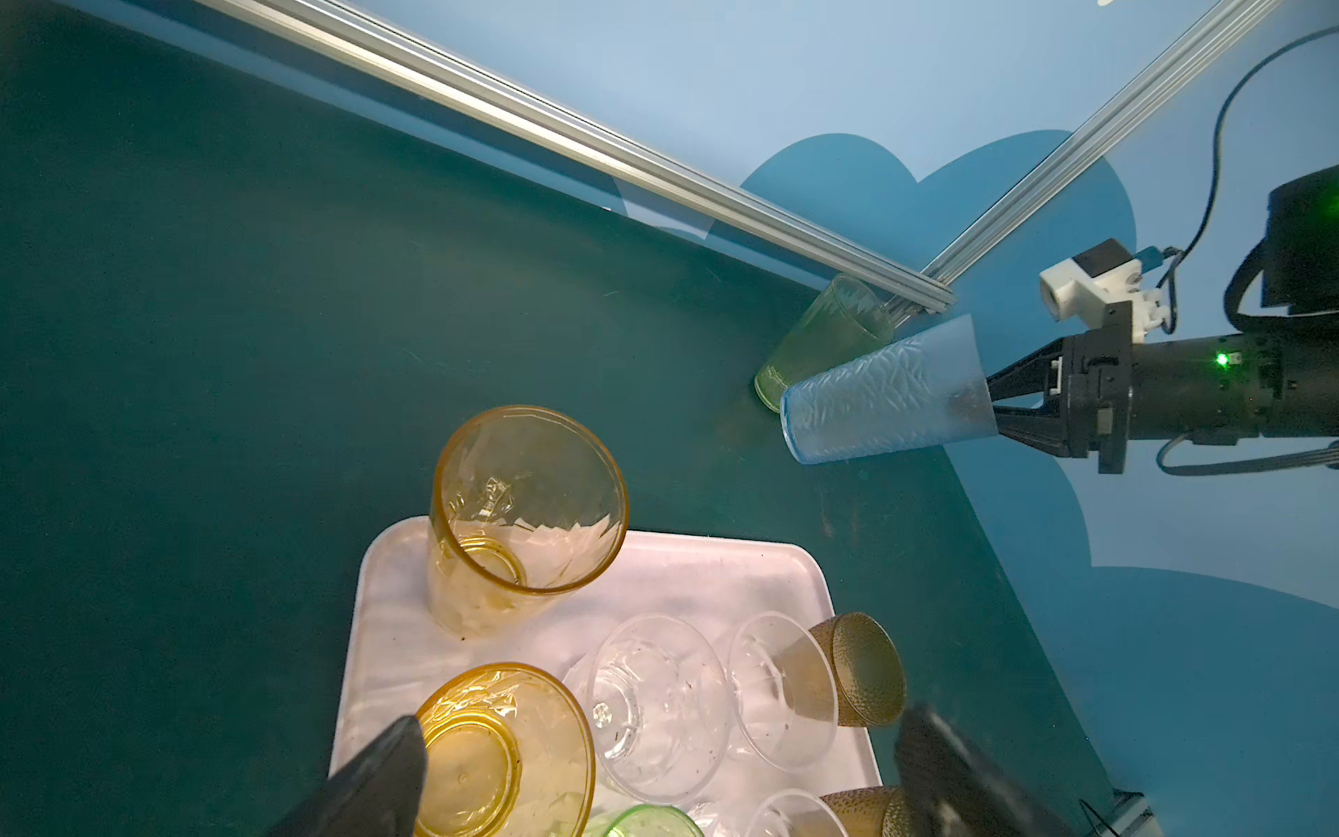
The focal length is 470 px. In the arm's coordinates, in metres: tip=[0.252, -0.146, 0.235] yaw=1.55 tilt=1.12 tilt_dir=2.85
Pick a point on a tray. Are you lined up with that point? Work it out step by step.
Tray: pixel (704, 579)
Spot straight below the gripper: (462, 772)
Gap right in the image ~ 0.162 m
Gap up in the image ~ 0.126 m
Image right, in the arm's axes = (cos(yaw), sin(yaw)) = (cos(1.55), sin(1.55)) = (0.021, 1.000)
Image up, in the arm's axes = (-sin(yaw), cos(yaw)) = (-1.000, 0.021)
Move = gap right * image right + gap up * image up = 0.162 * (0.021, 1.000) + 0.126 * (-1.000, 0.021) = (-0.123, 0.165) m
New position = tip + move = (0.252, -0.146) + (-0.123, 0.165) = (0.129, 0.019) m
Distance to move = sqrt((-0.123)**2 + 0.165**2) = 0.206 m
Lined up (within 0.02 m)? 0.206 >= 0.02, so no
